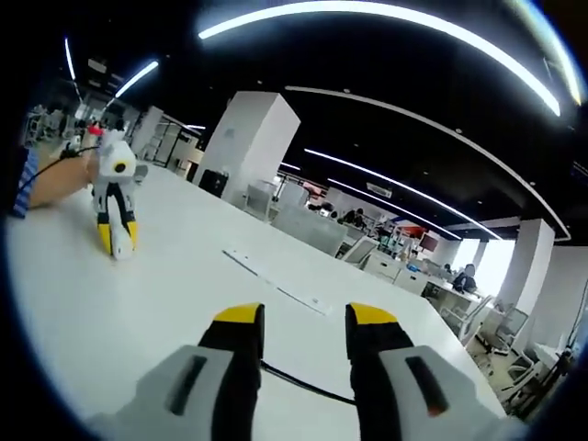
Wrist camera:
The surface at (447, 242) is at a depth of 435.7 centimeters.
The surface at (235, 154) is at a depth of 290.8 centimeters.
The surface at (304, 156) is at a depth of 503.4 centimeters.
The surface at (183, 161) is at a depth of 572.8 centimeters.
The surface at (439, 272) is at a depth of 274.3 centimeters.
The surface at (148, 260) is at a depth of 24.4 centimeters.
